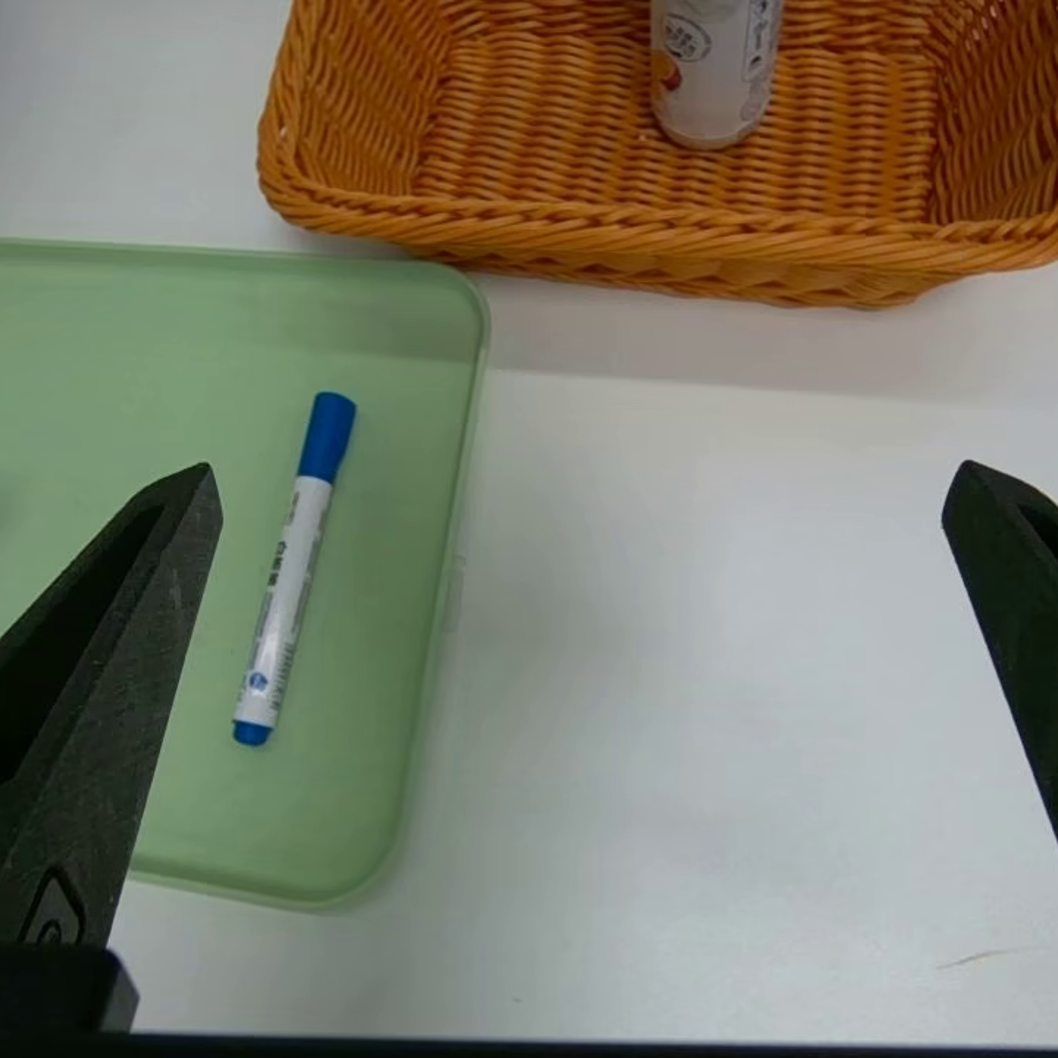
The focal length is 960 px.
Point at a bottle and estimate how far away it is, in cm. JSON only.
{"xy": [707, 93], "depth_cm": 38.5}
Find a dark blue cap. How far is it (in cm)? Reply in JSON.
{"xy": [329, 428], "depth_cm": 39.6}
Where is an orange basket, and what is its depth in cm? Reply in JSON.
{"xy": [466, 141], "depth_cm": 44.4}
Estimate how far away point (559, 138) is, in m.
0.439
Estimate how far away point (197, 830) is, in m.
0.365
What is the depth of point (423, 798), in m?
0.360
